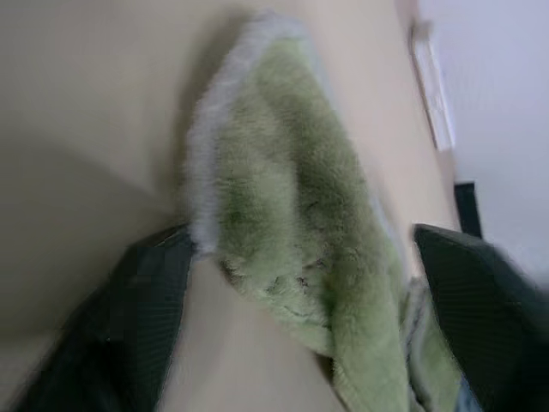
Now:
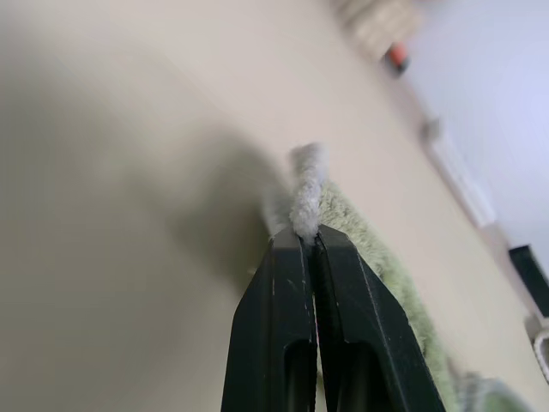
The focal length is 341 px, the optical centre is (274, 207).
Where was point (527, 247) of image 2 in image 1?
[472, 184]
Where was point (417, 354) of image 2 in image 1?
on the gripper
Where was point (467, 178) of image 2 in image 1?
[441, 94]
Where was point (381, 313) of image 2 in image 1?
on the gripper
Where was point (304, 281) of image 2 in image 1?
on the gripper
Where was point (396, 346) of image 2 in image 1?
on the gripper
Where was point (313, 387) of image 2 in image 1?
on the gripper
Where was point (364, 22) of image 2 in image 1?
out of view
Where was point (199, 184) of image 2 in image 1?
out of view
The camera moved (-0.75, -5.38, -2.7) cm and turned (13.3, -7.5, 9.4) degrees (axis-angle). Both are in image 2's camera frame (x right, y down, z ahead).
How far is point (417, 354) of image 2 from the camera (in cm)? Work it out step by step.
Same point in image 1: it moves with the camera, so can't triangulate
Depth ≈ 5.8 cm
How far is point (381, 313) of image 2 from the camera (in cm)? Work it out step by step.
Same point in image 1: it moves with the camera, so can't triangulate
Depth ≈ 6.3 cm
